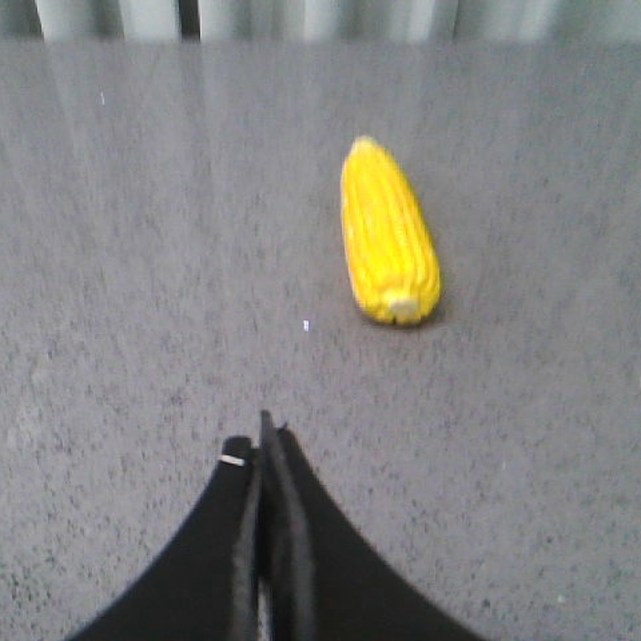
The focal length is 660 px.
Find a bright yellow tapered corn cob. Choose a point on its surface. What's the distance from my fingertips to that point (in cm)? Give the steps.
Where the fingertips would meet: pixel (267, 485), depth ≈ 11.7 cm
Bright yellow tapered corn cob: pixel (389, 237), depth ≈ 38.8 cm
Ahead = object depth − fingertip depth = 38.8 − 11.7 = 27.1 cm
Right of the fingertips ≈ 7.9 cm
Down from the fingertips ≈ -7.2 cm
Distance = √(ahead² + right² + down²) = √(27.1² + 7.9² + (-7.2)²) = 29.1 cm
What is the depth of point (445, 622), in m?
0.063
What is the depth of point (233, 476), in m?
0.096
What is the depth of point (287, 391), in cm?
36.3
